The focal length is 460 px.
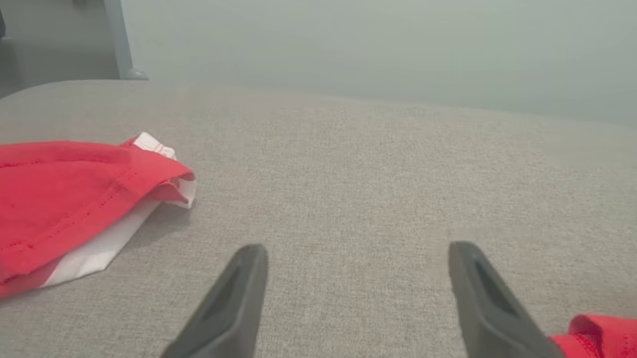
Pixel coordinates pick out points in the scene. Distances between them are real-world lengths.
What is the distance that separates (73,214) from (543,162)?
0.35 m

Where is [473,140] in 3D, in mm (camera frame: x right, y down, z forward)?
(141, -35, 408)

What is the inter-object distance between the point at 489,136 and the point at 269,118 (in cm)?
20.5

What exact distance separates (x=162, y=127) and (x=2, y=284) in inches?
7.73

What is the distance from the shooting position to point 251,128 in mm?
409

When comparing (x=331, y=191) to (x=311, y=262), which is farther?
(x=331, y=191)

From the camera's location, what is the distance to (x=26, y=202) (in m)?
0.26

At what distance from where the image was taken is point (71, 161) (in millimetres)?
272

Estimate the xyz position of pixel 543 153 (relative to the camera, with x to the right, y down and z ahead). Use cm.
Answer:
(19.9, -2.3, 38.9)

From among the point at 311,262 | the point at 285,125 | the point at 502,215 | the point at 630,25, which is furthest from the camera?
the point at 630,25

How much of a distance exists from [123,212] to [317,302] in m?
0.12

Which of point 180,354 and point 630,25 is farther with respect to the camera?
point 630,25

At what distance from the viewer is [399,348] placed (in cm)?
22.1

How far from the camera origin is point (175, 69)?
84.3 cm

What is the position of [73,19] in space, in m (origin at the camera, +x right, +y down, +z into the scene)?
(-0.995, -0.650, 2.017)

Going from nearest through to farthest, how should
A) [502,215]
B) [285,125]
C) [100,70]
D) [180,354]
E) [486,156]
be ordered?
[180,354]
[502,215]
[486,156]
[285,125]
[100,70]

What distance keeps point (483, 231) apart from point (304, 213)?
0.393ft

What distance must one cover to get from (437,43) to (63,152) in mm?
622

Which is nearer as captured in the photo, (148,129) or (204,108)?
(148,129)

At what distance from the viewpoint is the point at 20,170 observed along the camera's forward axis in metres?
0.27

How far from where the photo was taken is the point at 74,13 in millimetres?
2076

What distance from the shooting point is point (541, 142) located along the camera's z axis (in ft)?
1.35

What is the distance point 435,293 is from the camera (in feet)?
0.82
